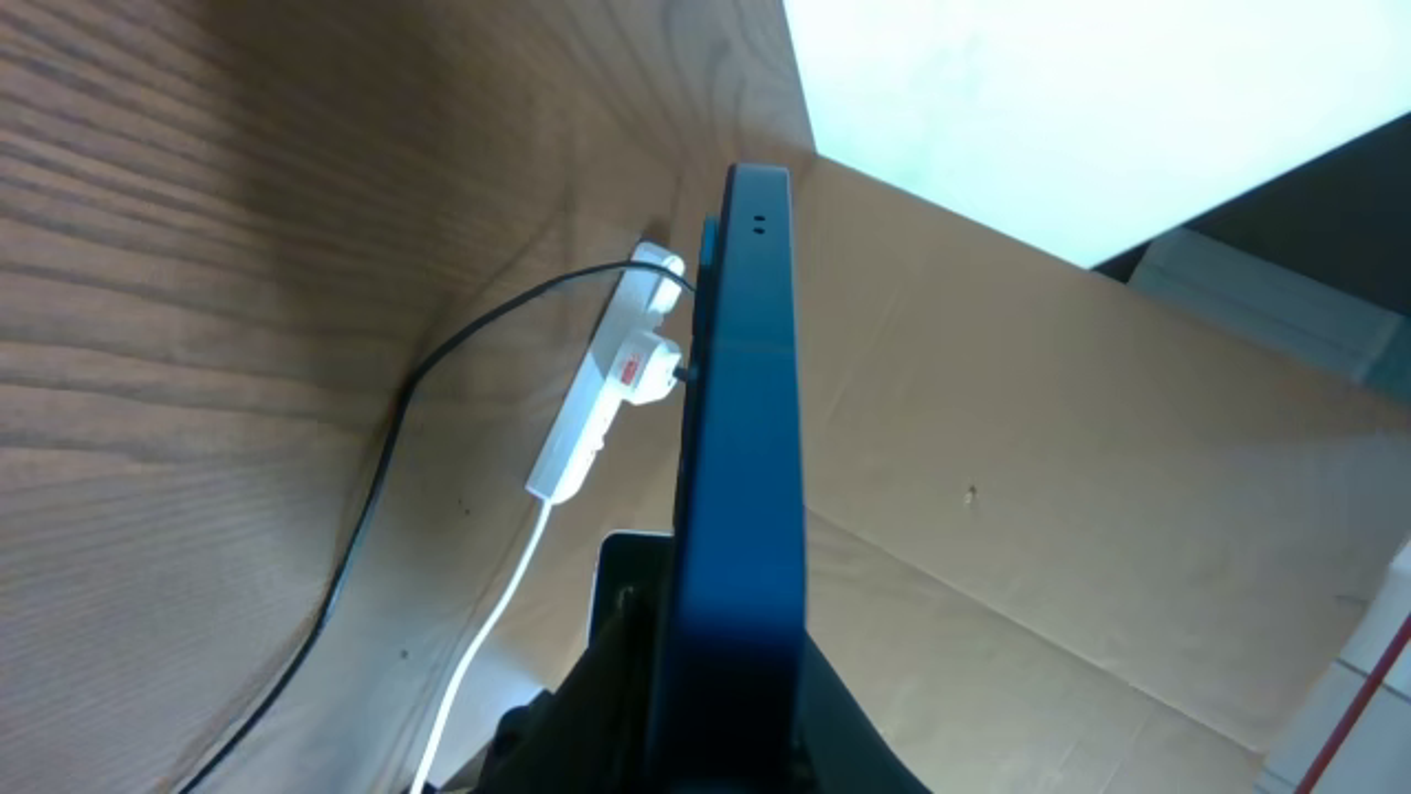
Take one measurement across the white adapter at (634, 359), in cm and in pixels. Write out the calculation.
Physical size ≈ 18.5 cm
Edge pixels: (572, 496), (670, 281)
Apparent size = √((670 - 572)² + (496 - 281)²) = 236 px
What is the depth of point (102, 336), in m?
0.192
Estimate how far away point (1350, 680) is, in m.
2.537
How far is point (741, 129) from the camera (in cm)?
60.8
